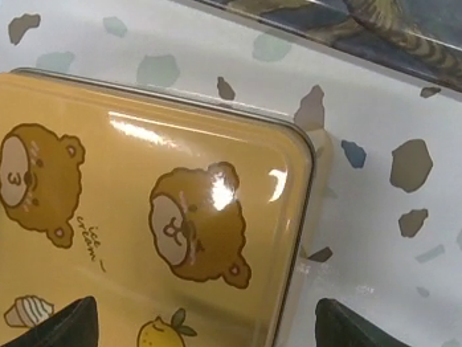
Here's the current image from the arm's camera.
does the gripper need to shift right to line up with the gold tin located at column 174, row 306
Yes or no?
no
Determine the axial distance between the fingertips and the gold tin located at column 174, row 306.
Looks like 1.4cm.
